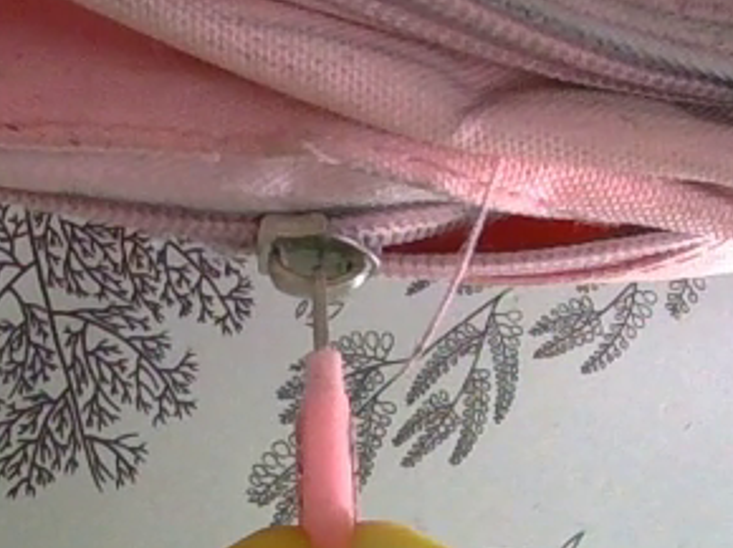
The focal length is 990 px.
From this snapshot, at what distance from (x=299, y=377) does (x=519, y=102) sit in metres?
0.062

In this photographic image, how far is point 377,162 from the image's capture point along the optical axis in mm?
100

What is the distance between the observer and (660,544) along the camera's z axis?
0.501 feet

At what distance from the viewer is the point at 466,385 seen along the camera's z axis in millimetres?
151

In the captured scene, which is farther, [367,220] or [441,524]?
[441,524]

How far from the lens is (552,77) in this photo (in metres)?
0.101

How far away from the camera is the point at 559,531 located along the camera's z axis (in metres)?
0.150

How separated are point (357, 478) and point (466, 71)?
6.6 cm

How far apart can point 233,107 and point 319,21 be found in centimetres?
1.2

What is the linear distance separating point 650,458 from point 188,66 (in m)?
0.097

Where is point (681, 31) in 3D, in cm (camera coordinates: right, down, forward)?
(3.1, -2.4, 9.8)

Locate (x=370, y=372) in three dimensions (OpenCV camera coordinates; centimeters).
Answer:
(0.0, 1.4, 14.8)

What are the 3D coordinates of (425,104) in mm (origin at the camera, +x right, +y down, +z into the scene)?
(6, -17, 97)

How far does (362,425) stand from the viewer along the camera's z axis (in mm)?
146

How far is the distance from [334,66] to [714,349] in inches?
3.70

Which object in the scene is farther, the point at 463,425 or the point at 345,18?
the point at 463,425

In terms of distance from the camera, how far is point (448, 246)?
116mm

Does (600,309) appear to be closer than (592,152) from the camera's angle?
No

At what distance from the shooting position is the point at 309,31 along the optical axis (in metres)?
0.095

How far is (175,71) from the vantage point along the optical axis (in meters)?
0.100
